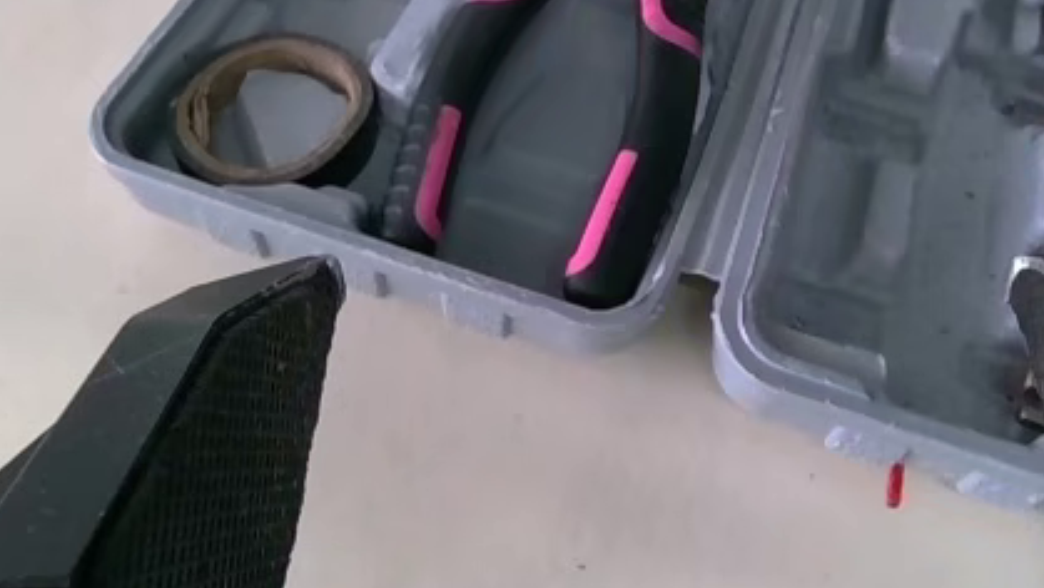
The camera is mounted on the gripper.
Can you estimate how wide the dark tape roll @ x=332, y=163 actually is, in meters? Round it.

0.04

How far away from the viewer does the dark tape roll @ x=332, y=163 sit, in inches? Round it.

8

